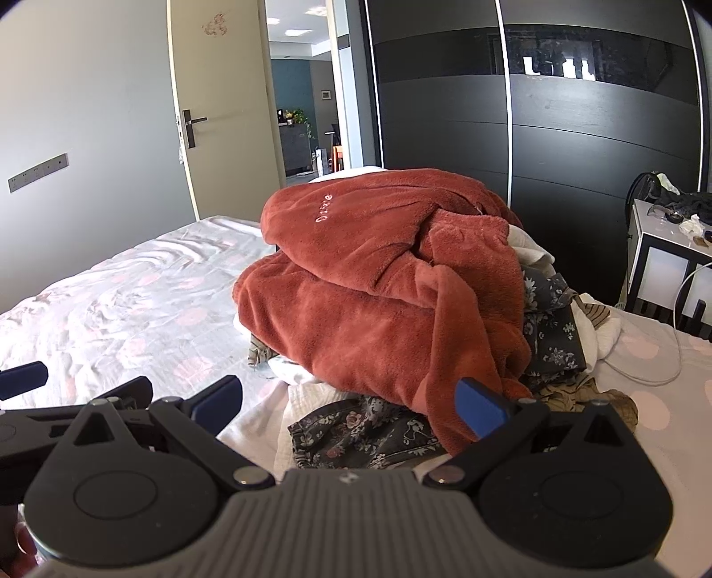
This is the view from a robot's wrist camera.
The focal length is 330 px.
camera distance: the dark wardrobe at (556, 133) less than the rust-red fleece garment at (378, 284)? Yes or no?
No
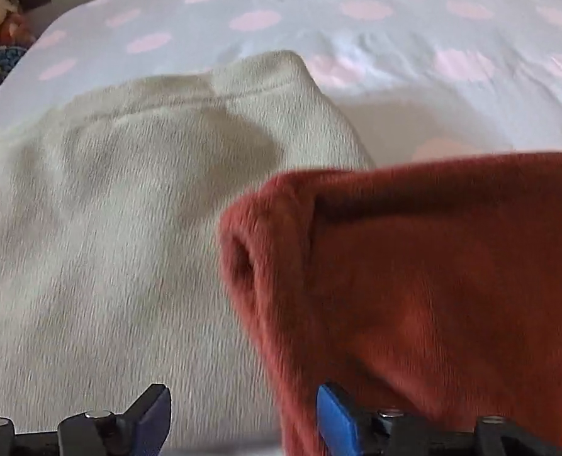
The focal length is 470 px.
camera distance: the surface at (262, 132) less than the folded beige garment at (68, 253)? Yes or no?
No
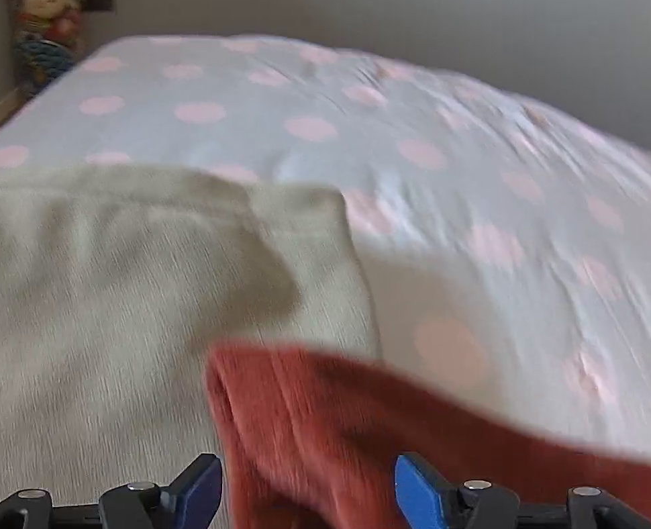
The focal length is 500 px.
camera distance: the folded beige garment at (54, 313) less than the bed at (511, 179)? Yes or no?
Yes
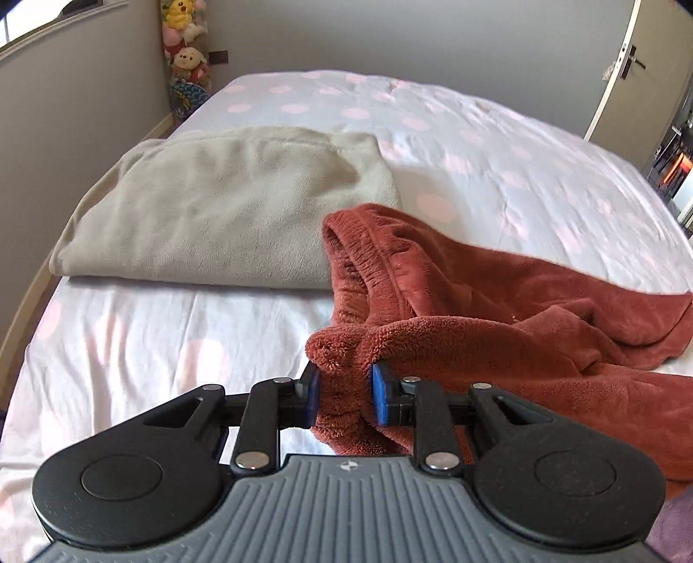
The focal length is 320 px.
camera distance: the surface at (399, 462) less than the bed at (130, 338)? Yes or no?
Yes
